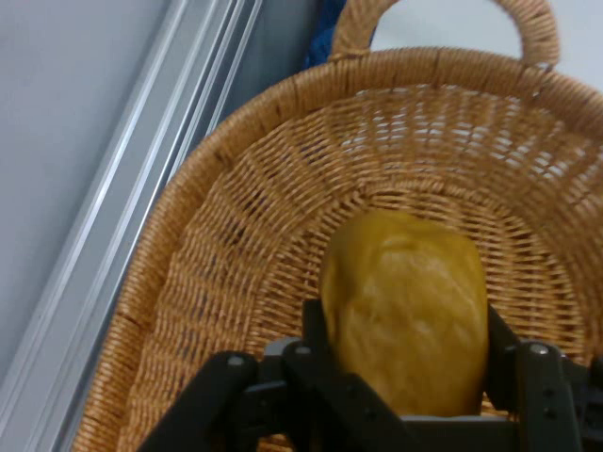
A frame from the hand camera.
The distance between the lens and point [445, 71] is 31 centimeters.
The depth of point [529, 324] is 30 centimeters.
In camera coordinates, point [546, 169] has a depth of 31 centimeters.
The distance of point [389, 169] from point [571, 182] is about 10 centimeters.
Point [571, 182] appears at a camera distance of 30 centimeters.
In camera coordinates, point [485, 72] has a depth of 30 centimeters.
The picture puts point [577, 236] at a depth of 30 centimeters.
